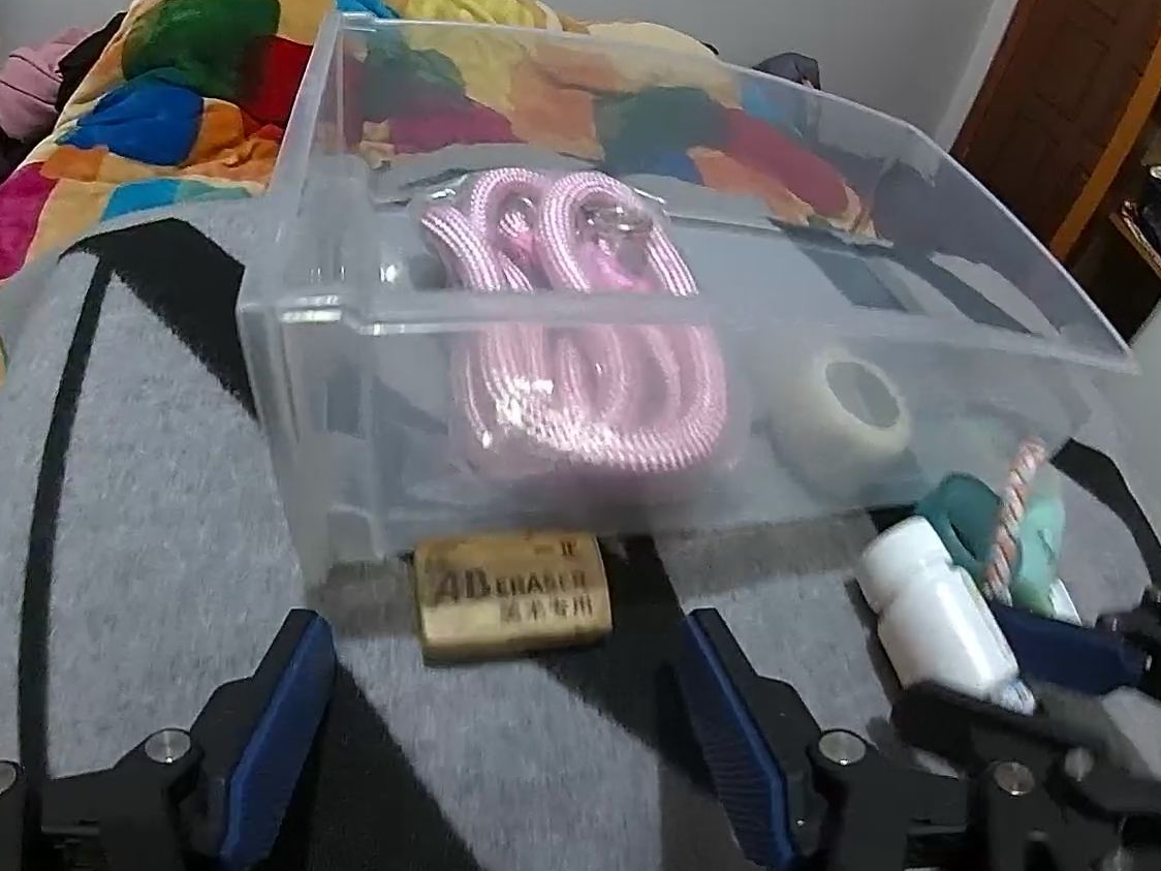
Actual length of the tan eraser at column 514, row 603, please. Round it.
4 cm.
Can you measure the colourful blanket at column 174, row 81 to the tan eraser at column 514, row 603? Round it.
59 cm.
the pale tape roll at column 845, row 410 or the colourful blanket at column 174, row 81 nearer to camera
The pale tape roll.
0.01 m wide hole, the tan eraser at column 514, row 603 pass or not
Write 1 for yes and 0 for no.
0
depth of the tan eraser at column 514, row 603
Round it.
13 cm.
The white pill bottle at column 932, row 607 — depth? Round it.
12 cm.
